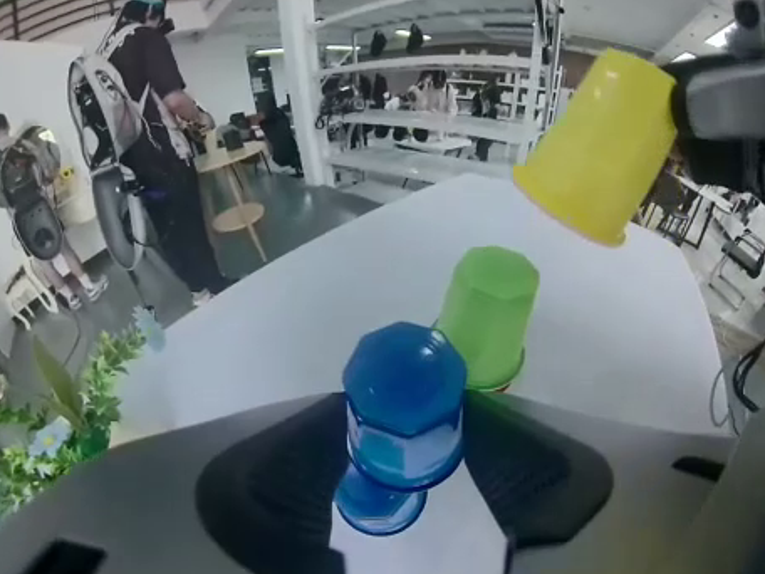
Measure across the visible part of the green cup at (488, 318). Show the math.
True size ≈ 4.8 cm
Opposite edges: (441, 309), (525, 325)
Apparent size = √((525 - 441)² + (325 - 309)²) = 86 px
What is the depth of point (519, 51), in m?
4.44
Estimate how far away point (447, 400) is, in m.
0.08
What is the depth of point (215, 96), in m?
3.76
